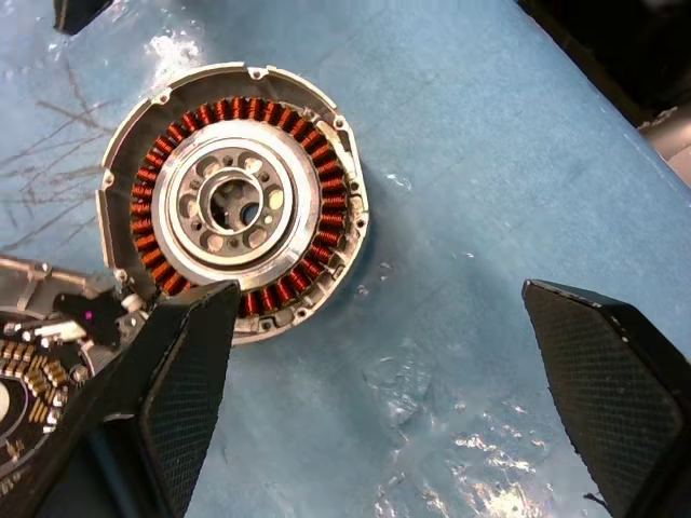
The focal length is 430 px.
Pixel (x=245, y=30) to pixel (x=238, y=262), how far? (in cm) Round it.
Approximately 11 cm

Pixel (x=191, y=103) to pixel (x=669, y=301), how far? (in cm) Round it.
Approximately 18 cm

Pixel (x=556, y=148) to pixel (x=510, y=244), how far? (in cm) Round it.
Approximately 4 cm

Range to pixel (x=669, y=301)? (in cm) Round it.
Approximately 15 cm

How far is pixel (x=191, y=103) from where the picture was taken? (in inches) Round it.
Approximately 6 in

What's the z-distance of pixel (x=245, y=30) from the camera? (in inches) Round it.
Approximately 7 in

